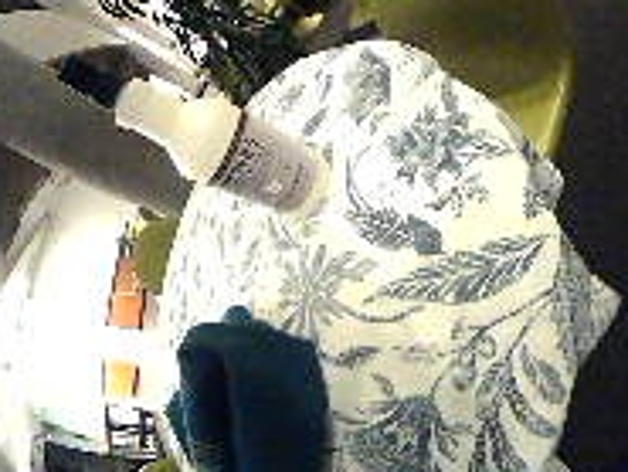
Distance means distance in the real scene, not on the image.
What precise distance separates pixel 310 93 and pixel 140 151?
160.8 centimetres

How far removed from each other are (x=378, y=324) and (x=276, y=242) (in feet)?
0.560

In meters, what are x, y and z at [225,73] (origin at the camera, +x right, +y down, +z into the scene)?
(-0.681, -1.153, 1.601)

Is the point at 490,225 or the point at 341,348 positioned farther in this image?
the point at 341,348

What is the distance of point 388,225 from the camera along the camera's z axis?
200mm

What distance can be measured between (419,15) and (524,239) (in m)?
0.559

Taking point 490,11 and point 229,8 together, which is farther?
point 229,8

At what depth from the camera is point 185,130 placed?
18.6 cm

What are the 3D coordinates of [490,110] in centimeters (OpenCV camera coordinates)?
(13.2, -8.8, 14.9)

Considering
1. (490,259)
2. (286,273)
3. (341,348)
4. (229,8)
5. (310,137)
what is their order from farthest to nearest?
(229,8), (310,137), (286,273), (341,348), (490,259)

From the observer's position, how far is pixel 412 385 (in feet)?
0.517

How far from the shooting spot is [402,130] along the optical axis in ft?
0.676

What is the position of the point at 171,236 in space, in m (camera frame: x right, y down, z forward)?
(-0.783, 0.027, 1.344)

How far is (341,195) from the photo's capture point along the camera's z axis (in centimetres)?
25.0

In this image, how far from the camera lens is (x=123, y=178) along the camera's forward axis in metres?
1.432

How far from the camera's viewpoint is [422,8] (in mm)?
377

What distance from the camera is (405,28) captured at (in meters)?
0.449

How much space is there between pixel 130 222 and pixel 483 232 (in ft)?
18.426

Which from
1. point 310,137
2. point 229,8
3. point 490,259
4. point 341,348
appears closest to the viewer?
point 490,259

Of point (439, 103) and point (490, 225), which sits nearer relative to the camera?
point (490, 225)

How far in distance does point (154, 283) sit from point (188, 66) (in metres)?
4.216

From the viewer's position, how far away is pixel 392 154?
0.210 meters

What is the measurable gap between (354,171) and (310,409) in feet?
0.699
